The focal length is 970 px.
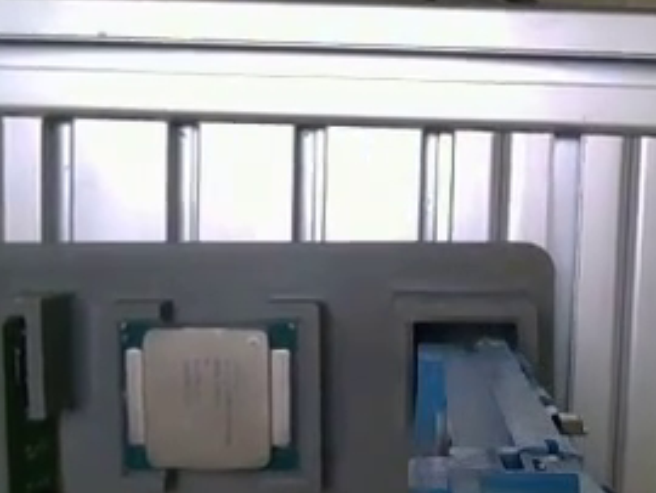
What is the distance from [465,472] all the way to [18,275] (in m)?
0.20

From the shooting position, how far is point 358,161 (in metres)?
0.30

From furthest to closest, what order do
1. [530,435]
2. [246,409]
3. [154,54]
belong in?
[154,54] → [246,409] → [530,435]

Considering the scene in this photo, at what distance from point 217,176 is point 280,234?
2.7 centimetres

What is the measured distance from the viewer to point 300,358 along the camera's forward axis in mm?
285

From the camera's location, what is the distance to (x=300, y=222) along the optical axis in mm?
302

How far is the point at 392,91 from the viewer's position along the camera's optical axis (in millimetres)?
299

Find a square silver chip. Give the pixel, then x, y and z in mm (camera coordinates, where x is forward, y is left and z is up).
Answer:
(217, 401), at (284, 32, -46)

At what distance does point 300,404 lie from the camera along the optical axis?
28.5 cm

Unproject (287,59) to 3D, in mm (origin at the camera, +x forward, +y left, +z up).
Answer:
(304, 12, 58)

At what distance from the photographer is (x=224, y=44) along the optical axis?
12.02 inches

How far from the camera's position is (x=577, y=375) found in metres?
0.29

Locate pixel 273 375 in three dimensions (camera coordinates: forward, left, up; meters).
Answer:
(0.283, 0.015, -0.038)

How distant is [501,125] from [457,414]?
142 millimetres

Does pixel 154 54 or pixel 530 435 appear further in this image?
pixel 154 54

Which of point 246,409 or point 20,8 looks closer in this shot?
point 246,409

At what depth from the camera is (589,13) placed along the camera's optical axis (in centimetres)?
29.3

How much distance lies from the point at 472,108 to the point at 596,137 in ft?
0.13
